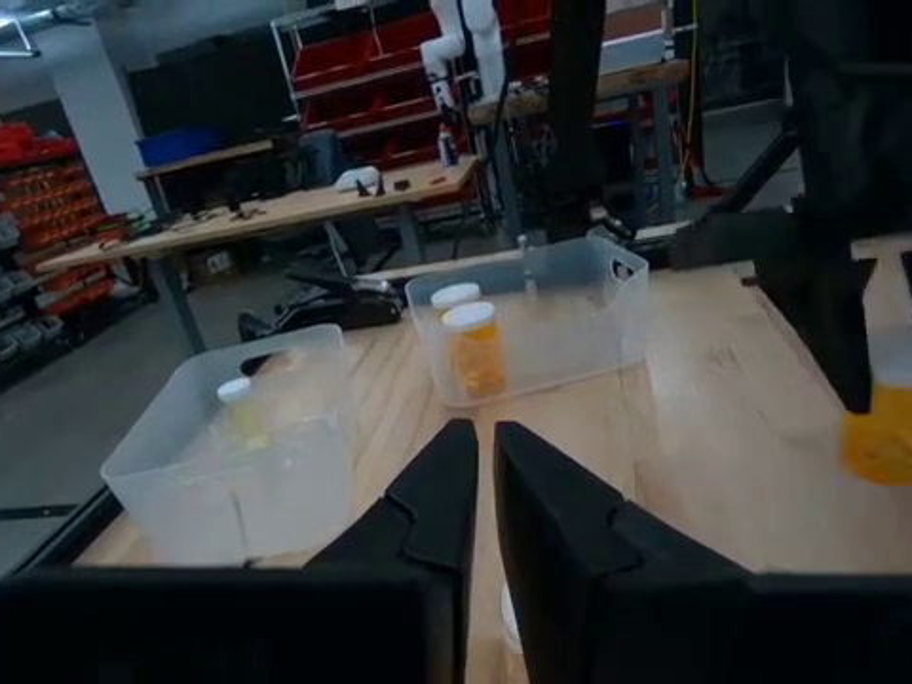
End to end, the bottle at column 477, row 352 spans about 3 inches.
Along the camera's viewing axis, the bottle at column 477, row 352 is 20 inches out.
